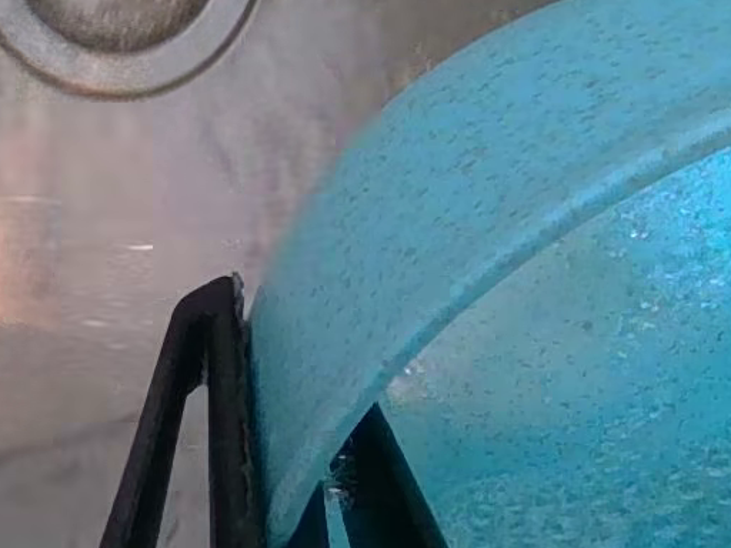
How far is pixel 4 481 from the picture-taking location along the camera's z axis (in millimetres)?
340

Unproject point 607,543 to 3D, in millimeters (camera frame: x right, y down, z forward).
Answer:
(48, 55, 199)

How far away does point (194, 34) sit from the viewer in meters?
0.355

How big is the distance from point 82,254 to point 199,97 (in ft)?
0.249

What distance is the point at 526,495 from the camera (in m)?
0.196

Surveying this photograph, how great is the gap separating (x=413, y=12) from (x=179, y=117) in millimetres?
108

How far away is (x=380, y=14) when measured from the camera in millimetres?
393

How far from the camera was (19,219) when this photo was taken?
0.331m

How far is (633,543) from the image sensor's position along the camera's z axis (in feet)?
0.654

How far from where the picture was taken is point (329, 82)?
0.386 meters

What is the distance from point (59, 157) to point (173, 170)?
0.046 m

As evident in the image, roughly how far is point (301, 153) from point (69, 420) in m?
0.143

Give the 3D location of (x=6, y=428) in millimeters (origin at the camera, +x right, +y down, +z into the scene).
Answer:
(-138, 59, 338)

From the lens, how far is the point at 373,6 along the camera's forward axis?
391 millimetres

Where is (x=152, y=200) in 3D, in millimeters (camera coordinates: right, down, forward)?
(-83, -29, 357)

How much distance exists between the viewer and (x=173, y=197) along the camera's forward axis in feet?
1.185
